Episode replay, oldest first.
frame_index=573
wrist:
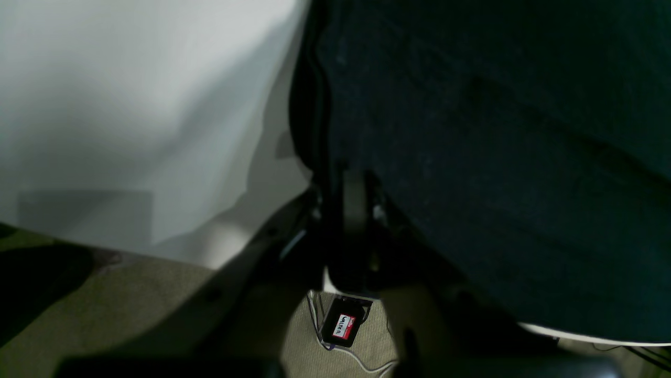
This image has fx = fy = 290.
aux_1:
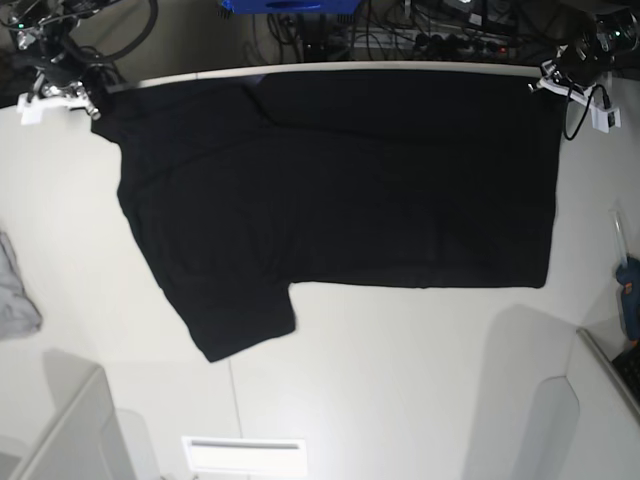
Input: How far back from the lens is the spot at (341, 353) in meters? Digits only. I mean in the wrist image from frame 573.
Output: 0.970
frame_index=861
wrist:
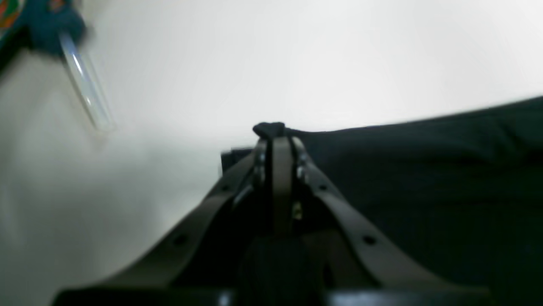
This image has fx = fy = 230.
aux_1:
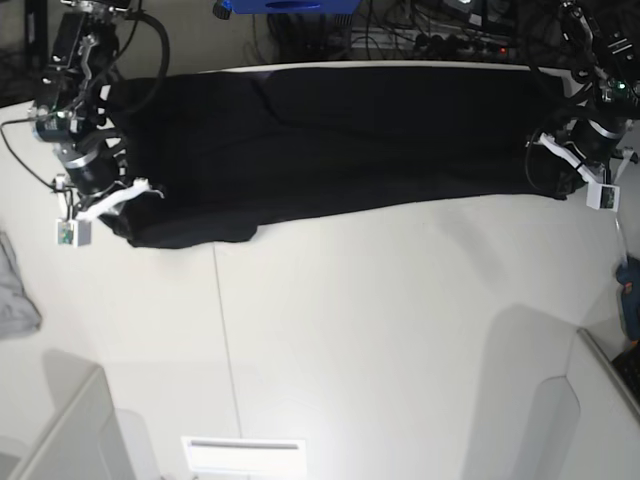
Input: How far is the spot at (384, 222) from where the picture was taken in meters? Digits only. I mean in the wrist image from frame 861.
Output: 0.188
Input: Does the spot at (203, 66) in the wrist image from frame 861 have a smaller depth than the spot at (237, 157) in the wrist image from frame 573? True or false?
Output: false
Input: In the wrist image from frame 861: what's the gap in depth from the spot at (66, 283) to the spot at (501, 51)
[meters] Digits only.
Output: 0.033
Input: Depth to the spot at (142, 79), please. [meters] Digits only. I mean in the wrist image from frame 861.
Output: 0.226
